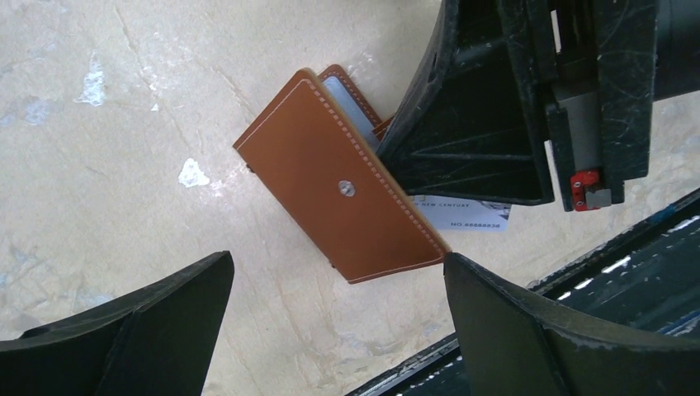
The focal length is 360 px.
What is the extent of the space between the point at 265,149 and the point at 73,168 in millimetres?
122

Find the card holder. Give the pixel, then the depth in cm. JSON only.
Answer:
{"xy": [330, 194], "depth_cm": 17.4}

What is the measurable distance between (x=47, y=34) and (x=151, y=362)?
20.0cm

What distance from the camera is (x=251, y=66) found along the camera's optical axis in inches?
7.61

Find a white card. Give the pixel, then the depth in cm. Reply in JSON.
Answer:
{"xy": [466, 213], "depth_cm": 19.1}

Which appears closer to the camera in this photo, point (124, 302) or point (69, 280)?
point (124, 302)

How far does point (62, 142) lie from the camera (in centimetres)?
20.2

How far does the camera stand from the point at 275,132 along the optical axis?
171 millimetres

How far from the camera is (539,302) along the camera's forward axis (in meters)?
0.091

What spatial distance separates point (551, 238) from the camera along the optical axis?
0.721 feet

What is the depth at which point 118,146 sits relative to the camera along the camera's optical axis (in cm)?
20.3

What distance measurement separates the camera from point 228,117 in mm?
200

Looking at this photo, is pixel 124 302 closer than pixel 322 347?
Yes

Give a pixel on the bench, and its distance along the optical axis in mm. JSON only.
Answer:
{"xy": [124, 124], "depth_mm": 200}

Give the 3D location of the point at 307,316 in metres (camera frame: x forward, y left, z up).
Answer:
(0.231, 0.031, -0.075)

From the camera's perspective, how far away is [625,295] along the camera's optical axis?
225 mm

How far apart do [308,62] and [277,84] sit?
0.021 metres

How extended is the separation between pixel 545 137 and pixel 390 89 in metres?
0.107

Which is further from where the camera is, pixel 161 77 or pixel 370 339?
pixel 370 339

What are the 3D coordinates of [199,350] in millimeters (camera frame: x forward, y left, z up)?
(115, 51, -49)
